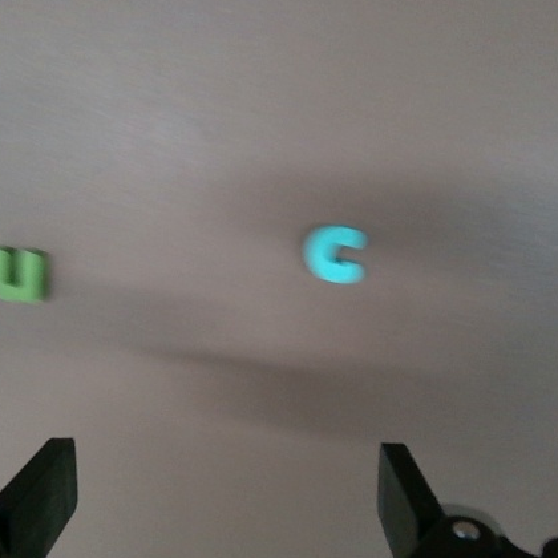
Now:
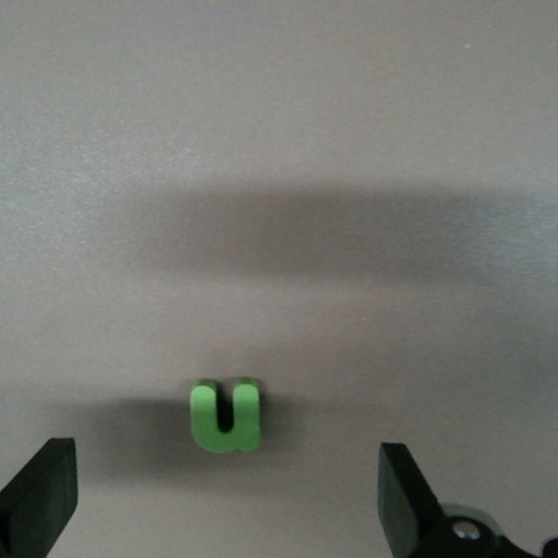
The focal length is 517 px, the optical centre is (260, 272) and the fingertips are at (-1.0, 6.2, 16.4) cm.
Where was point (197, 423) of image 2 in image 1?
out of view
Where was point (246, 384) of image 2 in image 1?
[34, 254]
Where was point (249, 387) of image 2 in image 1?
[36, 256]
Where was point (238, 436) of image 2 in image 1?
[23, 290]
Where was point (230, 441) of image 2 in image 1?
[18, 293]
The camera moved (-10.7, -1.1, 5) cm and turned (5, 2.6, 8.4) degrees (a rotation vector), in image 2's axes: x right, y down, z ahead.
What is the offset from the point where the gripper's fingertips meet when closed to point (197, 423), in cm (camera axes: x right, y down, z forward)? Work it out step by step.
In image 1: out of view, so can't triangulate
Depth by eye ≈ 17.6 cm
Right of the camera = (x - centre x) · depth / focal length = (197 - 260) · 17.6 / 517 = -2.1 cm
Down from the camera = (y - centre y) · depth / focal length = (423 - 272) · 17.6 / 517 = 5.1 cm
From the fingertips = (right, down, depth) - fingertips = (-2.1, 5.1, 17.6) - (-1.0, 6.2, 16.4) = (-1.1, -1.1, 1.2) cm
If I closed now, would that point be between the fingertips? maybe
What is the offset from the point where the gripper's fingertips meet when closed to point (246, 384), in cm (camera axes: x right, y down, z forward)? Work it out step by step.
In image 1: (34, 254)
Lens distortion: small
Corrected for the turn = (34, 254) rotated by (-5, -2.6, -8.4) degrees = (8, 335)
Disparity in x = 8 - 246 = -238 px
Pixels from centre = 8 - 260 = -252 px
Depth = (focal length · move right - pixels from centre · move ahead) / disparity = (517 · (-10.7) - (-252) · 5) / (-238) = (-5531.9 - (-1260)) / (-238) = -4271.9 / (-238) = 17.9 cm
Right of the camera = (x - centre x) · depth / focal length = (246 - 260) · 17.9 / 517 = -0.5 cm
Down from the camera = (y - centre y) · depth / focal length = (384 - 272) · 17.9 / 517 = 3.9 cm
From the fingertips = (right, down, depth) - fingertips = (-0.5, 3.9, 17.9) - (-1.0, 6.2, 16.4) = (0.5, -2.3, 1.5) cm
If I closed now, would that point be between the fingertips? no
